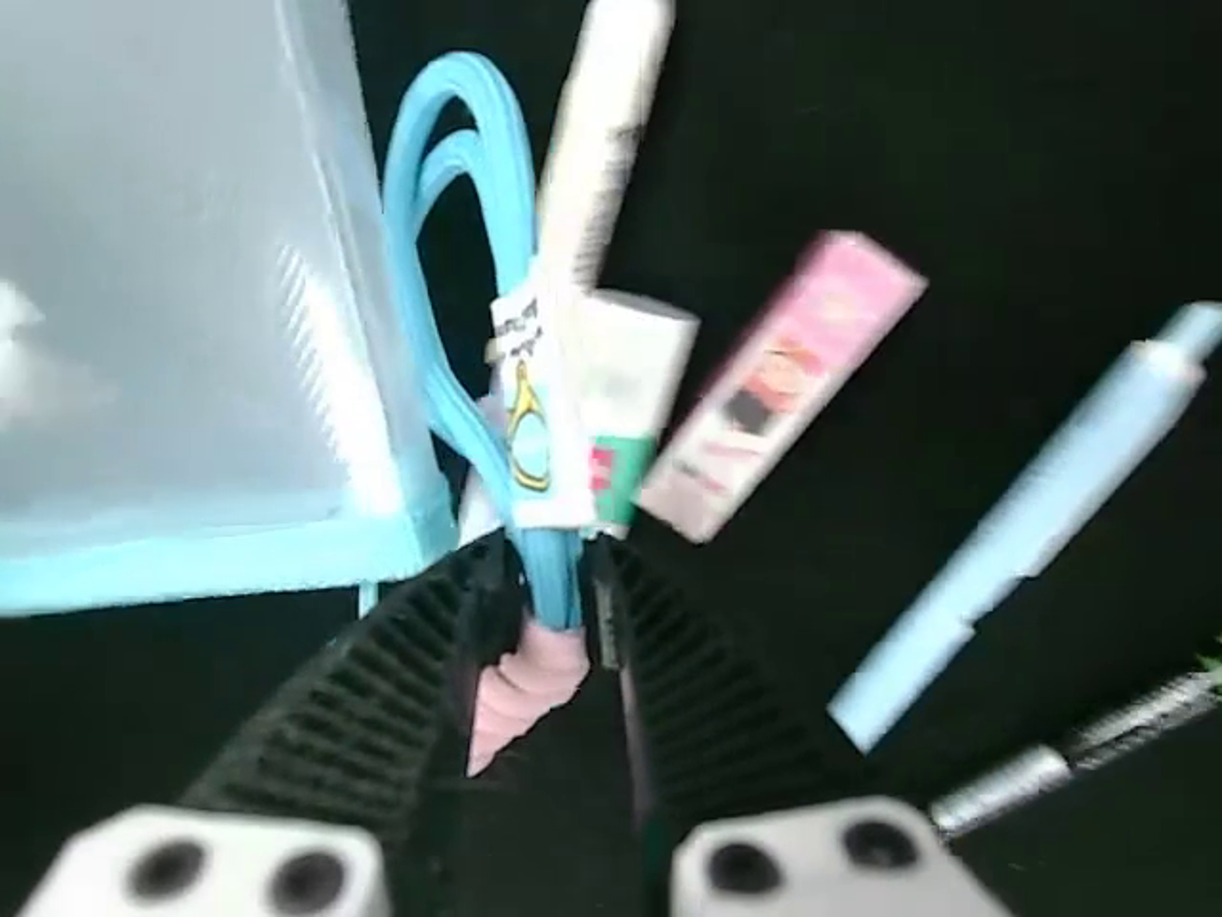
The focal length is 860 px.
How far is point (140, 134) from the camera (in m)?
0.163
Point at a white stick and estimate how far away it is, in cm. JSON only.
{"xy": [606, 115], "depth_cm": 15.2}
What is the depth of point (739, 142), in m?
0.158
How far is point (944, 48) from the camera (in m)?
0.151
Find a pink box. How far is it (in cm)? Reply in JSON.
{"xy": [783, 383], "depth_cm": 15.4}
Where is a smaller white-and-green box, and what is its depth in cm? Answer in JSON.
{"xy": [631, 411], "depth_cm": 15.7}
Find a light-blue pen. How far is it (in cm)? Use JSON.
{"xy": [1032, 537], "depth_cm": 17.4}
